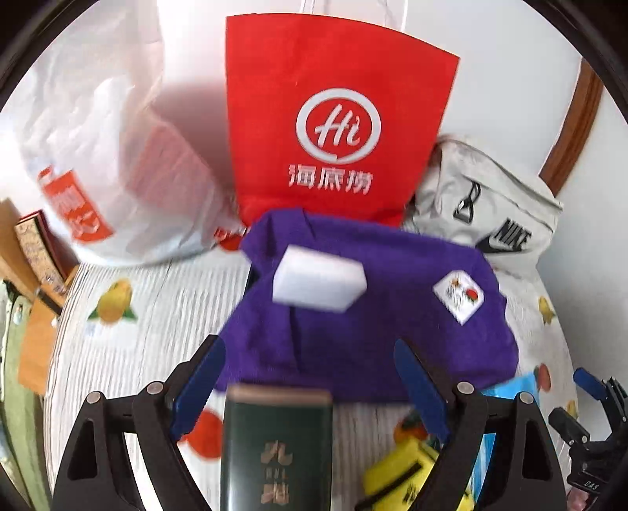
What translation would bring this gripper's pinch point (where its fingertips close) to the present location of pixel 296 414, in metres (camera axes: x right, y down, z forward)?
(-0.009, 0.064, 0.018)

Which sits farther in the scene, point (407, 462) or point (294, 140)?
point (294, 140)

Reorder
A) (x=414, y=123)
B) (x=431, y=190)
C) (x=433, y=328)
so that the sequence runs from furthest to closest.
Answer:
(x=431, y=190)
(x=433, y=328)
(x=414, y=123)

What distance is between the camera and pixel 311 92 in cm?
17.7

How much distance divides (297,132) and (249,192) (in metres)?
0.10

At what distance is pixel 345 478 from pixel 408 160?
339mm

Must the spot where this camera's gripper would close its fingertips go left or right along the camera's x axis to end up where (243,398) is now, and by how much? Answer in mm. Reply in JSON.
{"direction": "left", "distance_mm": 47}

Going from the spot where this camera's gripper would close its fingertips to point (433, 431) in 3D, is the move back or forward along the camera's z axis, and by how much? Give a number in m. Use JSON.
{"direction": "back", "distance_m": 0.067}

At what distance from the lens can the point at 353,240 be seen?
12.34 inches

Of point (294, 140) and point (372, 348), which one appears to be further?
point (372, 348)

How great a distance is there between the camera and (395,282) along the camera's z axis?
0.30 m

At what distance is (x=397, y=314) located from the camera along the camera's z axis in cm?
27.1

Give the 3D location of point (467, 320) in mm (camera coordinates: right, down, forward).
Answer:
(213, 64, 272)

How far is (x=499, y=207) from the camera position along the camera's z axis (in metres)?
0.27

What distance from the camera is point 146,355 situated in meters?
0.21

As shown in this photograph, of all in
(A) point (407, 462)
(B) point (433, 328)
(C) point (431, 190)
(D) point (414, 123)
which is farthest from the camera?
(C) point (431, 190)

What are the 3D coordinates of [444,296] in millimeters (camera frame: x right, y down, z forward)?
(183, 32, 291)

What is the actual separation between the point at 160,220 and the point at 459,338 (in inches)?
14.72

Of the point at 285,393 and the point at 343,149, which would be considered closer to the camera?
the point at 285,393

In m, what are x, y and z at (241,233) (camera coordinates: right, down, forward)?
(-0.094, -0.054, 0.317)

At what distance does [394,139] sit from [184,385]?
10.52 inches

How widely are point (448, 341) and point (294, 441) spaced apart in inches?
8.66

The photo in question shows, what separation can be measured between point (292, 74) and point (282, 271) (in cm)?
18.4

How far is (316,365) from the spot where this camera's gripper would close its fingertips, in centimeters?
10.9

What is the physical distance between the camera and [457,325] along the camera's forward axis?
0.27 meters

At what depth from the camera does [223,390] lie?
0.19 meters

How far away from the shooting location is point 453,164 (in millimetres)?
277
